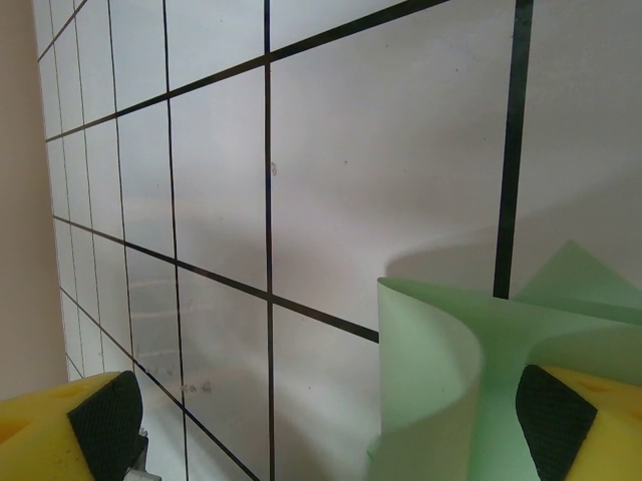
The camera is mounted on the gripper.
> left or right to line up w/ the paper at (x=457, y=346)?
right
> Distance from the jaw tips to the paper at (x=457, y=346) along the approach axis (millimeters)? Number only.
18
